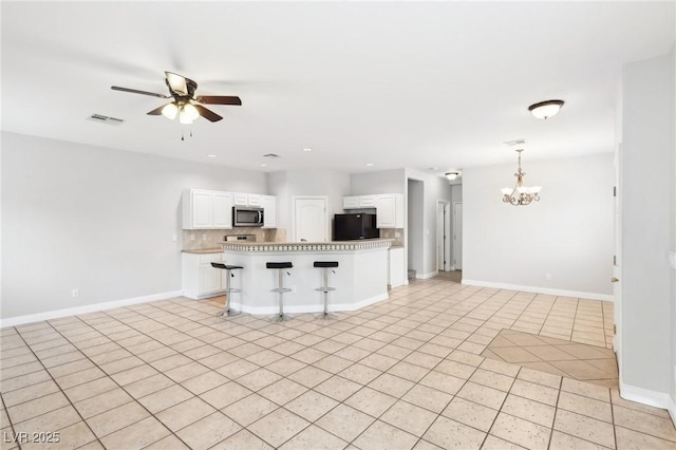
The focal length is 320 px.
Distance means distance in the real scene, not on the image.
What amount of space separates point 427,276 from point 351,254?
3759mm

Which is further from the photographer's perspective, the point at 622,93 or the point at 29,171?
the point at 29,171

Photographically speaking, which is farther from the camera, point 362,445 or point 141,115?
point 141,115

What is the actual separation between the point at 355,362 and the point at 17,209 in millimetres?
5134

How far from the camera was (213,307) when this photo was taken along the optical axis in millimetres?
5500

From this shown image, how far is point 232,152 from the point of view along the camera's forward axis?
5.77m

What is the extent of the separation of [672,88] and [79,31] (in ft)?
14.0

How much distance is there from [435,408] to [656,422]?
1568 millimetres

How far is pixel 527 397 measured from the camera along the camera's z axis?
2.70 meters

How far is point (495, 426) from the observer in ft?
7.55

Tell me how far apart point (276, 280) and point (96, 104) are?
10.4ft

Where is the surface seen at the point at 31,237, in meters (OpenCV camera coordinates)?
(-4.44, 0.18, 4.66)

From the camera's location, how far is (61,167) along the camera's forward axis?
4926mm

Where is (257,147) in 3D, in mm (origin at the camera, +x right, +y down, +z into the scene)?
(-1346, -1293, 5359)

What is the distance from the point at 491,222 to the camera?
22.9 feet

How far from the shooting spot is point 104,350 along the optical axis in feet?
12.1

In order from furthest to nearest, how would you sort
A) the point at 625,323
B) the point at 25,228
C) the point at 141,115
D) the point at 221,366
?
1. the point at 25,228
2. the point at 141,115
3. the point at 221,366
4. the point at 625,323

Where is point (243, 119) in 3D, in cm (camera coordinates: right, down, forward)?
(-117, -130, 397)

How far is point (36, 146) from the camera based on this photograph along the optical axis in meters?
4.71

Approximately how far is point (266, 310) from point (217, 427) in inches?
109

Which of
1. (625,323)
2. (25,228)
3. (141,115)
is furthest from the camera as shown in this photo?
(25,228)

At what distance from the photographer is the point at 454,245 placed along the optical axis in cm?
970

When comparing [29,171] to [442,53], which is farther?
[29,171]
